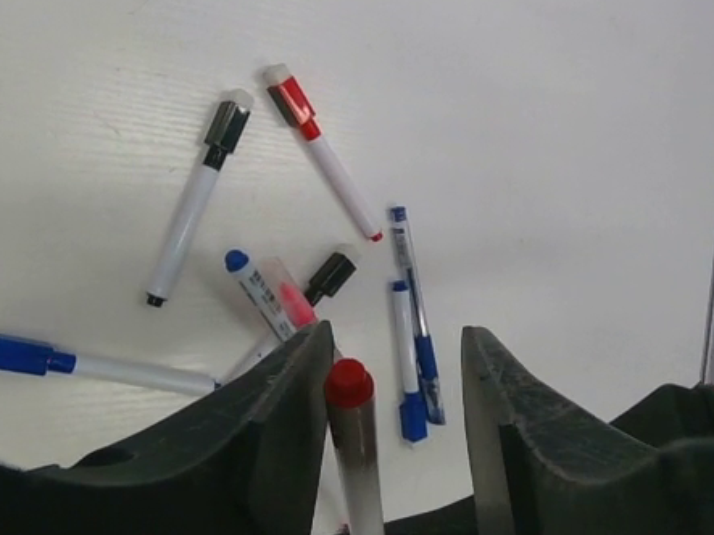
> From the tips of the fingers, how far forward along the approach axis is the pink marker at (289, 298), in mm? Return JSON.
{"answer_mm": 109}
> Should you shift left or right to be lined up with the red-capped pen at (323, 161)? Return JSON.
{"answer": "left"}
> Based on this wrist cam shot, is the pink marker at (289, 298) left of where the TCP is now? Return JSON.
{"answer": true}
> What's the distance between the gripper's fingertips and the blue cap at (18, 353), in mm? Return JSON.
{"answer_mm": 195}
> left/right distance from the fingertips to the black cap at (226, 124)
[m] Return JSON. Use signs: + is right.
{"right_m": -0.086}
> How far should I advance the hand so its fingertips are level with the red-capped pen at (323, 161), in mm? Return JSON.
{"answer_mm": 179}
